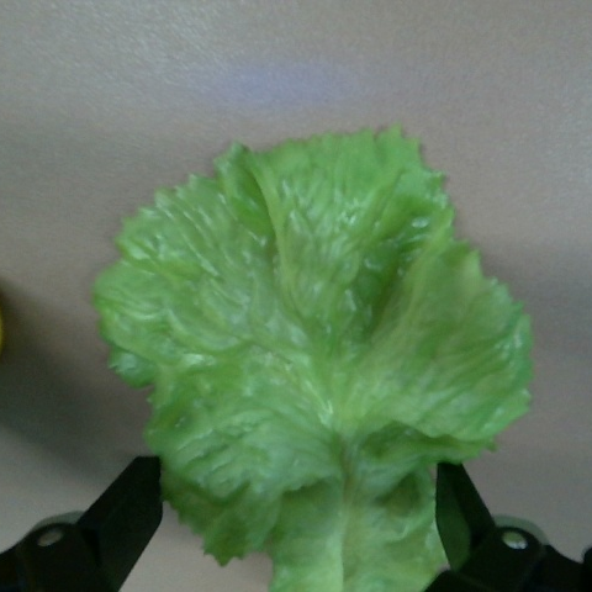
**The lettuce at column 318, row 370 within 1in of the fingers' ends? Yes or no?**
No.

